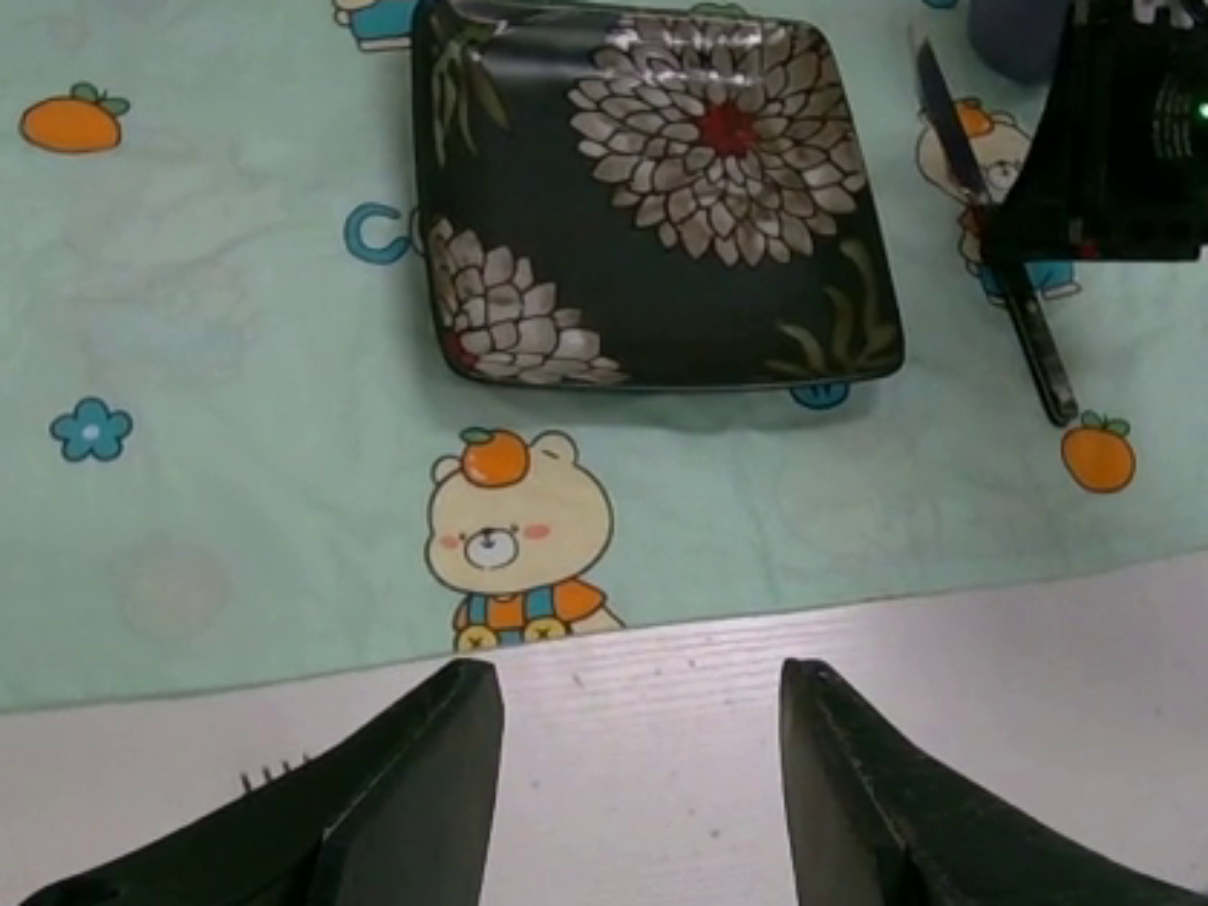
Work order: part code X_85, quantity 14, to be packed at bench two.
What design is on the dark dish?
It has large pale flowers with red centres and some green leaves.
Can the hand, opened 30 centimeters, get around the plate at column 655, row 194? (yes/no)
Yes.
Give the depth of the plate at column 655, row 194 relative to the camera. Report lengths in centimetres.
Approx. 48.5 centimeters.
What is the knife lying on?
The knife is lying on the light green cloth.
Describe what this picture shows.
A square dark dish and a knife rest on a light green cartoon-print cloth over a pale table, with black gripper fingers at the bottom and another black device at the right.
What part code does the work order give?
The part code is X_85.
